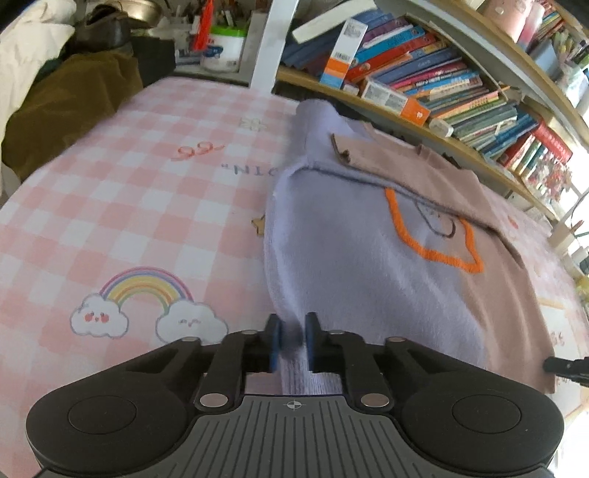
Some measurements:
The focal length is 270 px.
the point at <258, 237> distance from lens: 218 millimeters
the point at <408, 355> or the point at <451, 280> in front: the point at <408, 355>
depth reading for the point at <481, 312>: 226 millimeters
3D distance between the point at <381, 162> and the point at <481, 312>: 217 millimeters
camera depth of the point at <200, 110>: 334 millimeters
